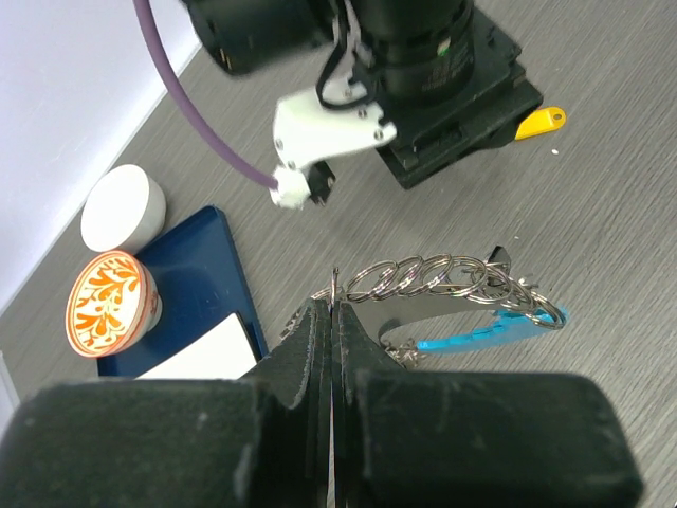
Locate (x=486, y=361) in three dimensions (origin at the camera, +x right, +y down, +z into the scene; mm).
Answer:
(112, 80, 316)

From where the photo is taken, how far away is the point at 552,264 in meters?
0.32

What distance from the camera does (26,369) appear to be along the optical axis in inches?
21.45

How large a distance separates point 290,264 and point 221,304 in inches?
3.46

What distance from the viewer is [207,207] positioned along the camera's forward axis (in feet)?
1.54

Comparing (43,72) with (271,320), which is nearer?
(271,320)

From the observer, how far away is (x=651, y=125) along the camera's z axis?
31.5 centimetres

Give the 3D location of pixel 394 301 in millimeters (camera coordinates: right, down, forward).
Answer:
(21, 17, 162)

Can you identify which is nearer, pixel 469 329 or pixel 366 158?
pixel 469 329

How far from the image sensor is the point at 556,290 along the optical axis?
30.9 centimetres

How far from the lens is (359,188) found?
1.344 feet

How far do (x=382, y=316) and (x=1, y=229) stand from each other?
644 mm

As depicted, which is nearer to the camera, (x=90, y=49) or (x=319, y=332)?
(x=319, y=332)

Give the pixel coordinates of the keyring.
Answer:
[444, 282]

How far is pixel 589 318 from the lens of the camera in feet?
0.97

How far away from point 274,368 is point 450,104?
203 mm

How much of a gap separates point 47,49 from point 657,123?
653 mm

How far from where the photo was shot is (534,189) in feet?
1.11
